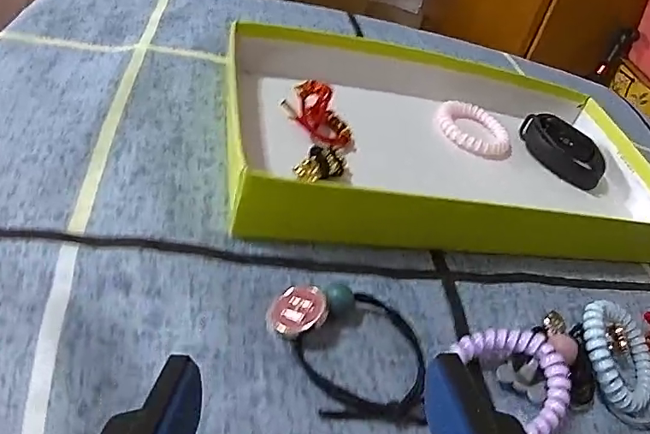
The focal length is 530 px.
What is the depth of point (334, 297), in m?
0.191
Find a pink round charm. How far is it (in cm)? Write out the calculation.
Position in the image: (301, 307)
Edge pixels: (269, 324), (324, 296)
Size in pixels = sqrt((324 - 269)^2 + (324 - 296)^2) = 62 px
Actual size ≈ 2.2 cm
Distance from the camera = focal length * actual size / size in pixels = 530 * 2.2 / 62 = 18.8 cm
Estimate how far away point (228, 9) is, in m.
0.380
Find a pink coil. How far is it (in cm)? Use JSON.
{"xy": [481, 346], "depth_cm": 19.1}
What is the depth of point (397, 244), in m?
0.229
